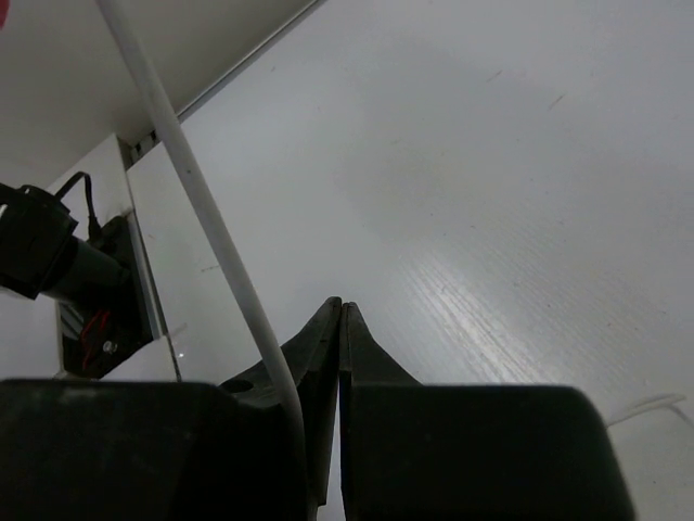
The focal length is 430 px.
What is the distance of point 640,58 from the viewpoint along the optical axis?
0.316 m

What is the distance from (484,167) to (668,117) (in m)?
0.123

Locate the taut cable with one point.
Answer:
[207, 207]

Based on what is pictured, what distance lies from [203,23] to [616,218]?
582 millimetres

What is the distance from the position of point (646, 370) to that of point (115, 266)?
0.454 meters

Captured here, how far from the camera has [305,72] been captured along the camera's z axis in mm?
499

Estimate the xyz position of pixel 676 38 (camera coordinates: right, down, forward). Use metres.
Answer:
(0.235, -0.161, 0.310)

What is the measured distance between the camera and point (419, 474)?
0.030 metres

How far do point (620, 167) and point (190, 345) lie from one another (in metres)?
0.364

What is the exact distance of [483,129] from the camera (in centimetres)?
34.7

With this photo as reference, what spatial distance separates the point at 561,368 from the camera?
0.243 metres

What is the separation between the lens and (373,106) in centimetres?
41.8

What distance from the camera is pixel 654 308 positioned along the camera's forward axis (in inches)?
9.31

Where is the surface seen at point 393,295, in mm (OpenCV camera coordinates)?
(27, 28, 311)

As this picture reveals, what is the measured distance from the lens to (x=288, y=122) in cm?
46.6

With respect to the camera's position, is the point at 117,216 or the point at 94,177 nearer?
the point at 117,216

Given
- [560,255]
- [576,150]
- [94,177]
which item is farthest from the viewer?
[94,177]
